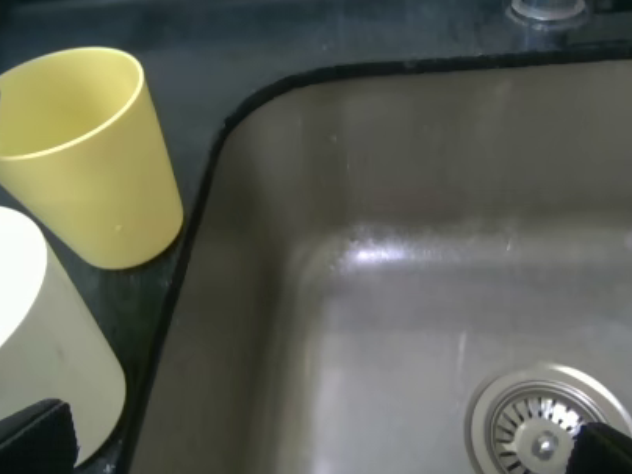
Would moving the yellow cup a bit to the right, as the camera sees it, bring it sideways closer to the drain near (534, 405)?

yes

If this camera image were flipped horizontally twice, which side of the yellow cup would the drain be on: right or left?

right

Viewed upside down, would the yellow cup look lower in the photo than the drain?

yes

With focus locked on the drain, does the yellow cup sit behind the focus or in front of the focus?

in front of the focus

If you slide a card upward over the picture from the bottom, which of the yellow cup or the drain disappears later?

the yellow cup

